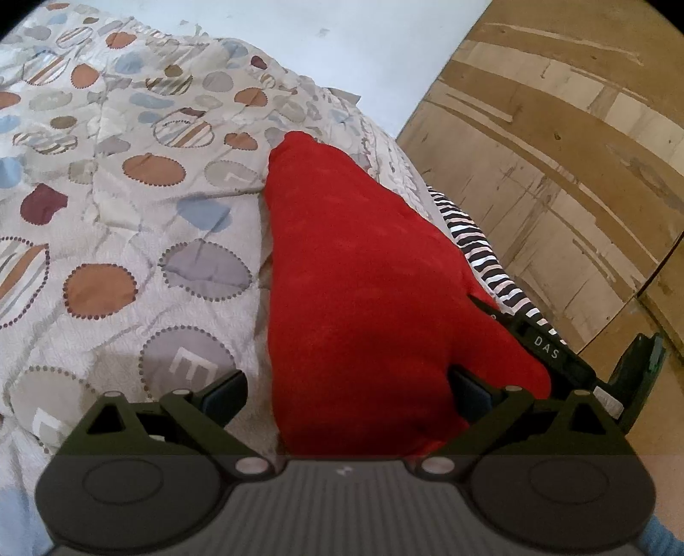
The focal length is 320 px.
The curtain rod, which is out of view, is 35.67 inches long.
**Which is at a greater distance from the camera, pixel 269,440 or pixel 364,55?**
Pixel 364,55

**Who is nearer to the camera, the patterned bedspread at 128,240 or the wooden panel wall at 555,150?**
The patterned bedspread

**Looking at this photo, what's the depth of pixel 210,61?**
Around 0.435 metres

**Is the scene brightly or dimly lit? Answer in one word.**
Brightly

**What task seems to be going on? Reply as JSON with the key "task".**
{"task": "handling a red cloth item on a bed"}

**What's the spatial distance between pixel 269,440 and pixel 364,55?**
Around 1.597 metres

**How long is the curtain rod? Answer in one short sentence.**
The curtain rod is 35.67 inches long.

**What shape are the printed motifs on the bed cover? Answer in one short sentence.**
They are mostly rounded ovals.

